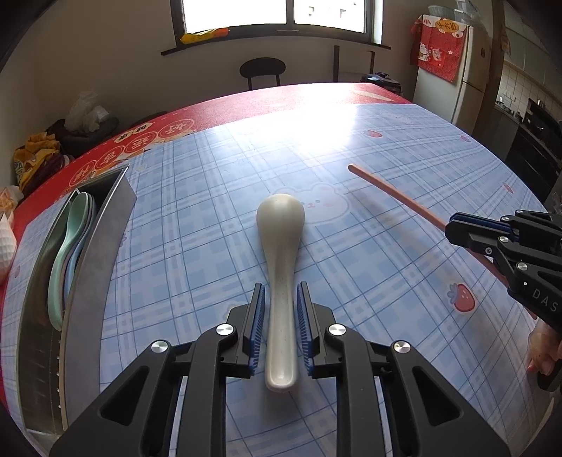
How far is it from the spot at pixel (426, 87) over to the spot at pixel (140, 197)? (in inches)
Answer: 77.1 inches
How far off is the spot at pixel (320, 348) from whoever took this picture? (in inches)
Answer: 2.9 inches
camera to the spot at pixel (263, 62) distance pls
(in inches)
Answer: 34.4 inches
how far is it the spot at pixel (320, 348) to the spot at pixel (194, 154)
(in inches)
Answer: 10.3 inches
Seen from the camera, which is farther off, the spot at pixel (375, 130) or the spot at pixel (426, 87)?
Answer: the spot at pixel (426, 87)
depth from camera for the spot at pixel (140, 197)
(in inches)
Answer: 8.0 inches
